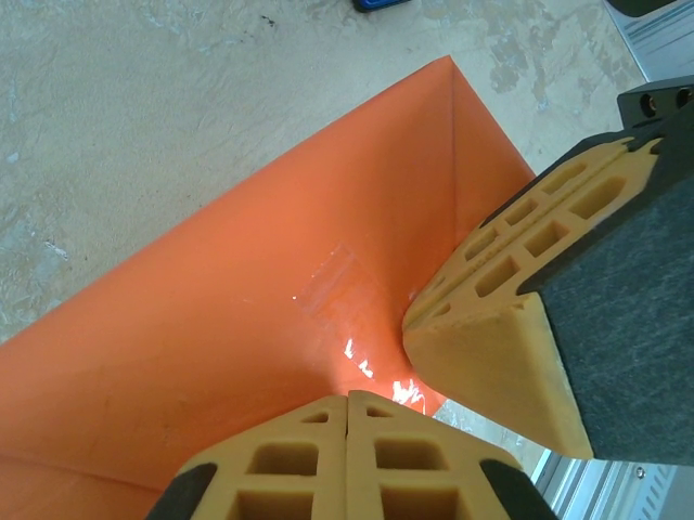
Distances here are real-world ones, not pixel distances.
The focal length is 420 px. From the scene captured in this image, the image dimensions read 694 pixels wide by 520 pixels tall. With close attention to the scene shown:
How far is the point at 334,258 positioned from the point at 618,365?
0.189 ft

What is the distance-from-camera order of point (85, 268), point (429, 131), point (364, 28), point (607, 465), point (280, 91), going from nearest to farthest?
point (429, 131) → point (85, 268) → point (280, 91) → point (364, 28) → point (607, 465)

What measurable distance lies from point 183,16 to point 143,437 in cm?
24.2

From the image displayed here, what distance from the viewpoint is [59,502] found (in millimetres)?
72

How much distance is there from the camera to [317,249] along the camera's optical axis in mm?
95

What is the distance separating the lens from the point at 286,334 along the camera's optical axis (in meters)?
0.09

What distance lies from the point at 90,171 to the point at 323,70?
0.16 metres

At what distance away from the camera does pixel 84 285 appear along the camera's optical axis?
203 millimetres

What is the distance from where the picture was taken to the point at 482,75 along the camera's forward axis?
1.145ft

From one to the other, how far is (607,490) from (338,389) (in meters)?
0.40

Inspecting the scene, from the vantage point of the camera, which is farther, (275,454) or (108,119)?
(108,119)

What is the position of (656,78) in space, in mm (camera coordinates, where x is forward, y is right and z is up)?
(543, 408, 232)

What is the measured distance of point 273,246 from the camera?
9.1 cm

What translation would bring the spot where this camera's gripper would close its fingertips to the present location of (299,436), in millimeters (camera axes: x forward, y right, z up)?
(-21, -8, 4)

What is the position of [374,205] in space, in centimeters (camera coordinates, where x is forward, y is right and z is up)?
(10.3, 0.8, 1.3)

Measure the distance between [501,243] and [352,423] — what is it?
5.3 centimetres

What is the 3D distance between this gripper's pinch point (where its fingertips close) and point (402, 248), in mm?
41

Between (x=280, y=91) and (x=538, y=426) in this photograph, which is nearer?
(x=538, y=426)

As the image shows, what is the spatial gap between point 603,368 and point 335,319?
0.05 m

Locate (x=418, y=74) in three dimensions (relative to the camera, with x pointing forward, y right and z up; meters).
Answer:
(0.118, 0.021, 0.052)

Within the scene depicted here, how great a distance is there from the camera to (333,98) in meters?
0.28

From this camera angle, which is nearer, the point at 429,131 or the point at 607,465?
the point at 429,131

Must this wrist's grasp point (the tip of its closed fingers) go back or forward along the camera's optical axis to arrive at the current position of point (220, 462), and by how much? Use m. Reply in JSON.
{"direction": "back", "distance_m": 0.029}

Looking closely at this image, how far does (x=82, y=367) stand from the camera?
74mm

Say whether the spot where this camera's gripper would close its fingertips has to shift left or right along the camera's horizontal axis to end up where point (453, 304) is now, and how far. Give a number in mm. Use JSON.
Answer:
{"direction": "right", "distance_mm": 23}

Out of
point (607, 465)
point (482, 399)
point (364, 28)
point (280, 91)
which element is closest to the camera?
point (482, 399)

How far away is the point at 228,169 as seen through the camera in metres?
0.24
